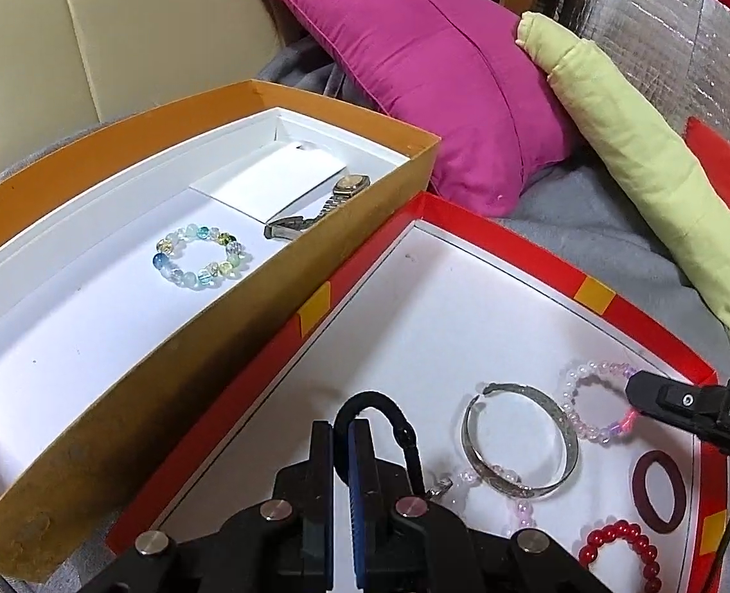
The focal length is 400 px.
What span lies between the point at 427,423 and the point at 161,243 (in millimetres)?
187

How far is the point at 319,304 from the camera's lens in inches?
7.41

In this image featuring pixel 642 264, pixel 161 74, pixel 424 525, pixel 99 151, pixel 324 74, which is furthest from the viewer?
pixel 324 74

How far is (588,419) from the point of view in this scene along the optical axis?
0.189 meters

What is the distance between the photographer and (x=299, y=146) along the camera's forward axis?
1.059ft

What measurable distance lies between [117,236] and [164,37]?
225 mm

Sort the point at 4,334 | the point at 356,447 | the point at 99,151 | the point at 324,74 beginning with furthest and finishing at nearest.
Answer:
the point at 324,74 > the point at 99,151 > the point at 4,334 > the point at 356,447

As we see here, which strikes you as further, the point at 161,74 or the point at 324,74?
the point at 324,74

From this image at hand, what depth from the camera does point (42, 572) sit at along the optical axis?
0.083 m

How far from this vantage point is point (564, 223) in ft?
1.191

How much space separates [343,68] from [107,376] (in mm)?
331

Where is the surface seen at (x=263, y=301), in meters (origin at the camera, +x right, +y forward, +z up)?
(-0.042, 0.159, -0.002)

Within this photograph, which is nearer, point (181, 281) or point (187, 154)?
point (181, 281)

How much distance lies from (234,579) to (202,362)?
0.097 meters

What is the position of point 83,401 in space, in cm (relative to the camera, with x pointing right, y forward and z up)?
(-13.0, 14.4, -4.6)

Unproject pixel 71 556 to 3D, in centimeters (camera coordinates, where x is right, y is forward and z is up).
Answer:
(-12.0, 10.2, -10.6)

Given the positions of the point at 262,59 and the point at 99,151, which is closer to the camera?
the point at 99,151

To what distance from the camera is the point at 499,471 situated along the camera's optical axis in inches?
6.28

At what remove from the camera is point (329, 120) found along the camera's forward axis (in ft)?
1.031

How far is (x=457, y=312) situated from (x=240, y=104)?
27.0 cm

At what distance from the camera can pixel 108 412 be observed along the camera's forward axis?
0.100 metres

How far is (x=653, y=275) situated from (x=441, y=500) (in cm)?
37.1

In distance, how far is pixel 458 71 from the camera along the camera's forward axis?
1.029 feet
